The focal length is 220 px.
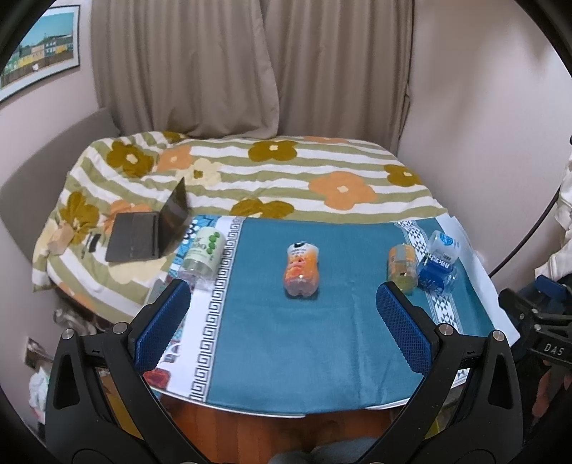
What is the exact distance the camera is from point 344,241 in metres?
0.472

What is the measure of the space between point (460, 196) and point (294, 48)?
127.3 centimetres

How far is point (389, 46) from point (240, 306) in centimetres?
164.4

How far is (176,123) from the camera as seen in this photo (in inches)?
52.75

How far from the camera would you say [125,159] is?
3.091 ft

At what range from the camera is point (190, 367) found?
0.260 metres

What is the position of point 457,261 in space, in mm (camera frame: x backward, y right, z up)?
(-411, 423, -105)

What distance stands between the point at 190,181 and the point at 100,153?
0.569 m

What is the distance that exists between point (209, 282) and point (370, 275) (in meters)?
0.310

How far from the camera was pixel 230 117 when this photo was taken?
1311mm

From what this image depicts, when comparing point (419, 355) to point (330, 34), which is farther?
point (330, 34)

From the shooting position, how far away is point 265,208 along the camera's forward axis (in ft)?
2.769

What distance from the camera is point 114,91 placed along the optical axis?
99.9cm

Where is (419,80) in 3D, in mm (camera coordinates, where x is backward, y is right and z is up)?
(-1000, 863, 879)

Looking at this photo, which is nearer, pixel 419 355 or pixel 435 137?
pixel 419 355

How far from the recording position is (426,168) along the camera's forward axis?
3.613 ft

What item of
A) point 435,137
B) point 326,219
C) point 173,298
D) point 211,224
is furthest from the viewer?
point 435,137

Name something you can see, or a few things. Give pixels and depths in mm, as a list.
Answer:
- blue cup [437,271]: 336 mm
- open laptop [150,232]: 739 mm
- flowered striped blanket [286,178]: 982 mm
- teal cloth [286,339]: 312 mm
- orange cup [301,269]: 346 mm
- green-dotted white cup [202,251]: 365 mm
